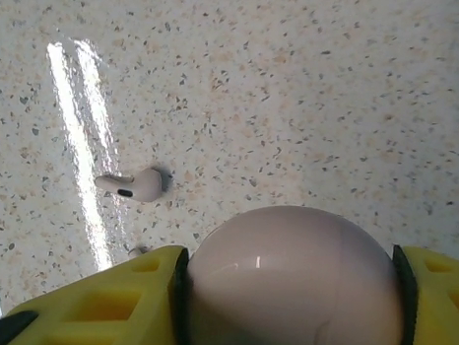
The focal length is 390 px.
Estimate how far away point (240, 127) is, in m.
0.198
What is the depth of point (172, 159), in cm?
19.6
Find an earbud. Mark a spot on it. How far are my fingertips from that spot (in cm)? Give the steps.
Where the fingertips would meet: at (293, 269), depth ≈ 9.3 cm
Earbud: at (143, 186), depth ≈ 18.4 cm
Forward = object depth - fingertip depth = 18.4 - 9.3 = 9.1 cm
Right of the fingertips ≈ -7.1 cm
Down from the fingertips ≈ -0.6 cm
Distance = √(forward² + right² + down²) = √(9.1² + (-7.1)² + (-0.6)²) = 11.6 cm
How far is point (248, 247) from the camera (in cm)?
7.3
